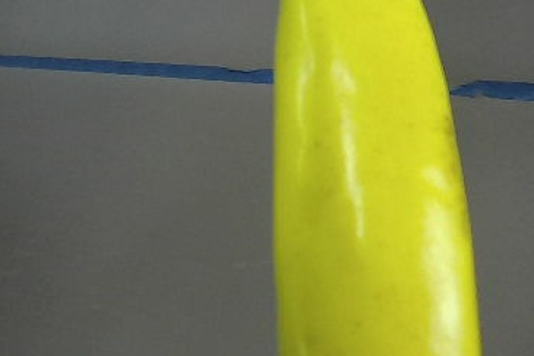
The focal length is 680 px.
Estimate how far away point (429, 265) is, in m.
0.114
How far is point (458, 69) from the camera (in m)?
0.389
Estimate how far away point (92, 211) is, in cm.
48.8
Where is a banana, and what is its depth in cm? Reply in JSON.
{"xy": [375, 257], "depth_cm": 11.4}
